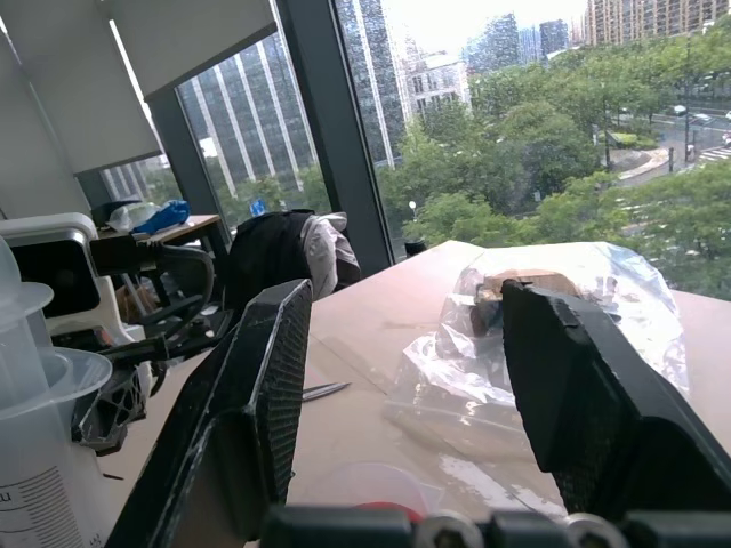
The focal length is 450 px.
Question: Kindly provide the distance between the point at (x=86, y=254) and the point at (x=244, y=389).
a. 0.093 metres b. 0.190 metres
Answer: b

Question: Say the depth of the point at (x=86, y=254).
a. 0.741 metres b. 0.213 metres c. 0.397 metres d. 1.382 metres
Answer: b

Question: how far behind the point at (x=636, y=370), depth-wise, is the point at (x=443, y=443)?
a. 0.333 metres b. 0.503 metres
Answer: a

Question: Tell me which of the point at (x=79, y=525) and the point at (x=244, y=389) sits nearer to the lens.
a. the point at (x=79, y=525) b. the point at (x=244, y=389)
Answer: b

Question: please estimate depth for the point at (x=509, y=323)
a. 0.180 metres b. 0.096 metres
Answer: b

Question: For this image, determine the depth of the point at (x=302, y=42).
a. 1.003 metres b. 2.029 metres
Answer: a

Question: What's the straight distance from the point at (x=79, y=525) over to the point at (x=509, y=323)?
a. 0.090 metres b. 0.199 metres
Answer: b

